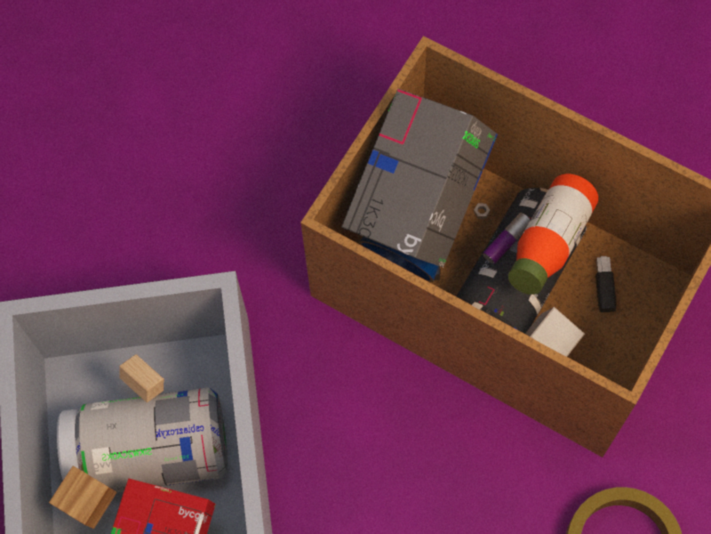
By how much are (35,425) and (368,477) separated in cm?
29.0

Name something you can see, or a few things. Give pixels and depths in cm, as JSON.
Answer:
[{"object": "plug", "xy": [605, 286], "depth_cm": 125.3}, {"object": "battery", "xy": [507, 238], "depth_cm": 119.8}]

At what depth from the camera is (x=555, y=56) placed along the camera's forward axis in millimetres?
1358

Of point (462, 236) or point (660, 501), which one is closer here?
point (660, 501)

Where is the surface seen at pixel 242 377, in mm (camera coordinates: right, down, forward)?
(-92, 90, 1118)

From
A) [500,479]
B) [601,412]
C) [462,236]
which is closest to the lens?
[601,412]

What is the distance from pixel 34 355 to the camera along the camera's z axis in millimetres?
1207

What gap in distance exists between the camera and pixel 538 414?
1.20 m

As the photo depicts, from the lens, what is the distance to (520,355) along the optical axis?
1.10 meters

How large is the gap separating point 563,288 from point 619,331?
0.06 metres

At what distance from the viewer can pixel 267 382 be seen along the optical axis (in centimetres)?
124.1

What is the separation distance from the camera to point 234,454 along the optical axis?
1214 mm

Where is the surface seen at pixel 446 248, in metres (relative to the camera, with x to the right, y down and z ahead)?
(0.077, -0.015, 1.168)

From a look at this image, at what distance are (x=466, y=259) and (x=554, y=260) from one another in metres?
0.15

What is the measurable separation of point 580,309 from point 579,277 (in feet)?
0.10

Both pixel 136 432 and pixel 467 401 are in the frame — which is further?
pixel 467 401

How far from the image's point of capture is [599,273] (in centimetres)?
125.8

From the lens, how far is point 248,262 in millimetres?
1284
